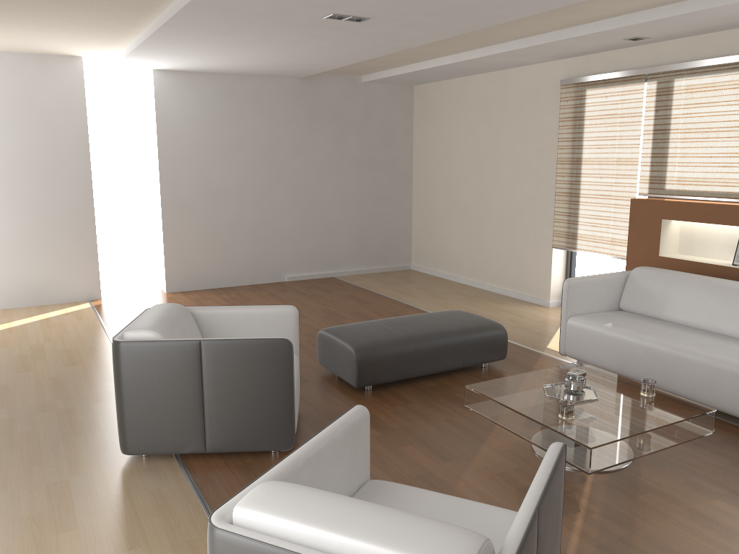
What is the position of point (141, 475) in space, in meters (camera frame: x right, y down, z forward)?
(-1.13, 0.99, 3.18)

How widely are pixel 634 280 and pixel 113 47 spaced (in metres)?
5.17

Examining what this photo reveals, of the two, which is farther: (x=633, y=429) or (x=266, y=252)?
(x=266, y=252)

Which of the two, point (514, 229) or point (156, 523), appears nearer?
point (156, 523)

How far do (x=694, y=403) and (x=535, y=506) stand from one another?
207 centimetres

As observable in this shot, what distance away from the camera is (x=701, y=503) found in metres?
2.93

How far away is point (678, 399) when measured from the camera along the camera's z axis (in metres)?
3.37

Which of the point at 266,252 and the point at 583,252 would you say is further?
the point at 266,252

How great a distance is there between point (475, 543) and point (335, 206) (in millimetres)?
7114

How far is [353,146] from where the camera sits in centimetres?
835

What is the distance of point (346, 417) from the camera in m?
2.25

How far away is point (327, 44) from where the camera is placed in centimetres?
548

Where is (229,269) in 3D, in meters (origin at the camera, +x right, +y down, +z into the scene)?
(-1.71, -0.09, 7.80)

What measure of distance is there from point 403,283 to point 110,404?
4.49 m

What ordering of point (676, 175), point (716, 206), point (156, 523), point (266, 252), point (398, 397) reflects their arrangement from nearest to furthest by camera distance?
point (156, 523)
point (398, 397)
point (716, 206)
point (676, 175)
point (266, 252)

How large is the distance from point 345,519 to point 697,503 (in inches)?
84.1

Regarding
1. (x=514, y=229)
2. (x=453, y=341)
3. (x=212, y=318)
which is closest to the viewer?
(x=212, y=318)

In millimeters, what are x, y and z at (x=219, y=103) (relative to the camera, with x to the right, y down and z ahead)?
(-1744, -2012, 7420)

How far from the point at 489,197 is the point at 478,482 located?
4845 mm

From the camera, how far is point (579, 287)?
4.85m

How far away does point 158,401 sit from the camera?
324 centimetres

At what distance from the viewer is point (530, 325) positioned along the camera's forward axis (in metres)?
6.02

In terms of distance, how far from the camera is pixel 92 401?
4.15 metres
